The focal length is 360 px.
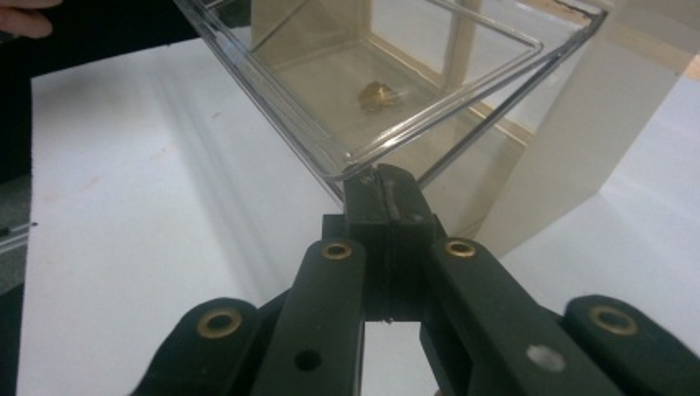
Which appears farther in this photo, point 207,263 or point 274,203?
point 274,203

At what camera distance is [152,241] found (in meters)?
0.207

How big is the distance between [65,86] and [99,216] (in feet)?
0.629

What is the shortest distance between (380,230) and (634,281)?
0.559ft

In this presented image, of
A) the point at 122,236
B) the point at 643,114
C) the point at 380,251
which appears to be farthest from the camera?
the point at 122,236

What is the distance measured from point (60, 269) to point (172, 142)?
0.366ft

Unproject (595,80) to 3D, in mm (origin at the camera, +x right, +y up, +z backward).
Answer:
(87, 41, -126)

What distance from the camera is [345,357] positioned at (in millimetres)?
49

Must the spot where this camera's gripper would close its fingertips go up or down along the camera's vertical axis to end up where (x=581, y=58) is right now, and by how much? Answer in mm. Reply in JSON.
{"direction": "up", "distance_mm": 51}

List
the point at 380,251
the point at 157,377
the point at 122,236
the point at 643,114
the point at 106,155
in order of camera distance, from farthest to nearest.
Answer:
the point at 106,155, the point at 122,236, the point at 643,114, the point at 380,251, the point at 157,377

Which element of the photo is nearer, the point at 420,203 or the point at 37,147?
the point at 420,203

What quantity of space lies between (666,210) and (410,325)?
17.2 centimetres

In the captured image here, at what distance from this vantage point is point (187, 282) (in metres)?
0.188

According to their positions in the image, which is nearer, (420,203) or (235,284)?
(420,203)

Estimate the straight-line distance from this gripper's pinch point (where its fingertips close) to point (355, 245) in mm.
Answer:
35

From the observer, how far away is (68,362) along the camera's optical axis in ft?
0.533

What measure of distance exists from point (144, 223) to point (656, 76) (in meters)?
0.272

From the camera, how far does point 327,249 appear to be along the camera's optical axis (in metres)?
0.077

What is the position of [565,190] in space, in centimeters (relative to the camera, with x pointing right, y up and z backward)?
(11.1, 0.4, -18.3)

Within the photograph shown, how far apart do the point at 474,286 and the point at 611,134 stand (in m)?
0.154

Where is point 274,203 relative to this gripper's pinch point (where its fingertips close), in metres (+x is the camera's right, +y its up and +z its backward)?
(-0.055, 0.003, -0.110)

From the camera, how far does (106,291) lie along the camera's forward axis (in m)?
0.186

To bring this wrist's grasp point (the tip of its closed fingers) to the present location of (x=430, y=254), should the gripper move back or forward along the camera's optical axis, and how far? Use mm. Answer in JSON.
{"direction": "back", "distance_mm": 39}

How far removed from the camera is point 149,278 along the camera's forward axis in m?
0.191

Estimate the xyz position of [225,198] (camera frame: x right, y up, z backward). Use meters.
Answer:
(-0.079, -0.001, -0.227)

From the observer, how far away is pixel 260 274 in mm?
190

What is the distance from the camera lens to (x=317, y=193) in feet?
0.746
